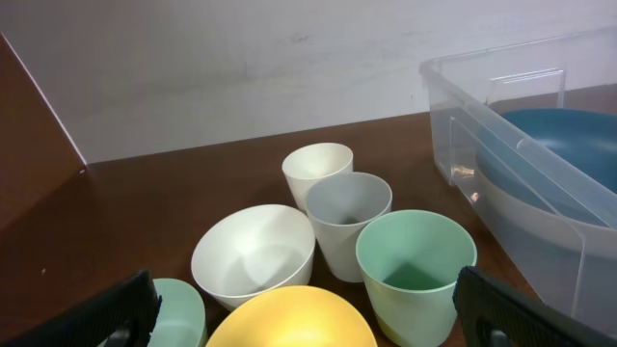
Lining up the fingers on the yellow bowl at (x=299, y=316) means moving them 0.8 cm left and 13.6 cm down.
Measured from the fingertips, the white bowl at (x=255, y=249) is 27.3 cm away.
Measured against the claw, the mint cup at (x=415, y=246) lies right.
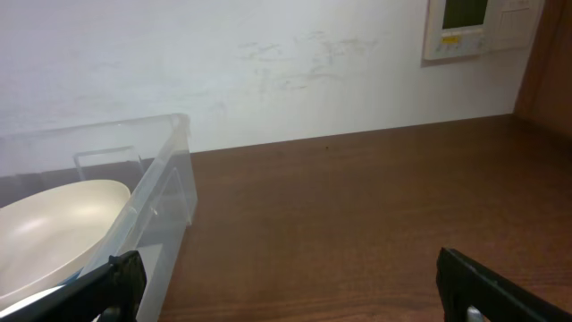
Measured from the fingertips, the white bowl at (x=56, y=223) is 41.6 cm away.
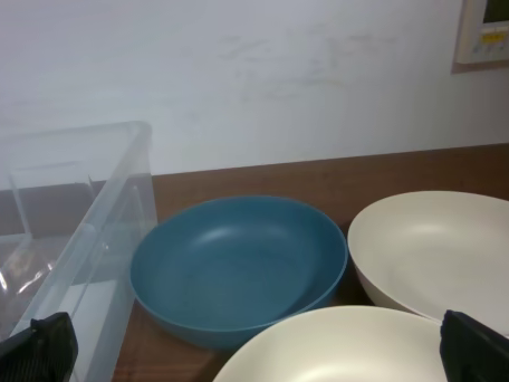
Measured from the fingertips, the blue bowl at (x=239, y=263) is 30.0 cm away.
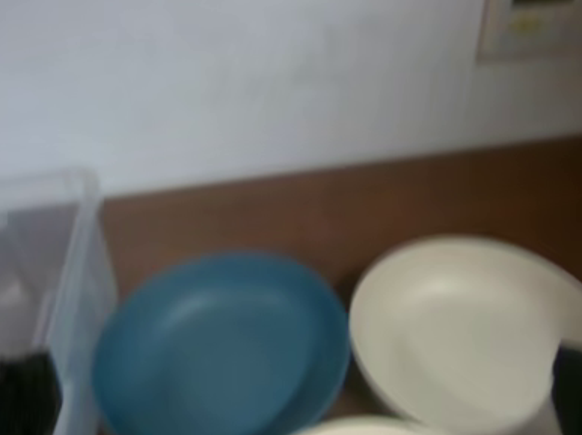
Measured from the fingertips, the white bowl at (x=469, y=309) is 39.9 cm away.
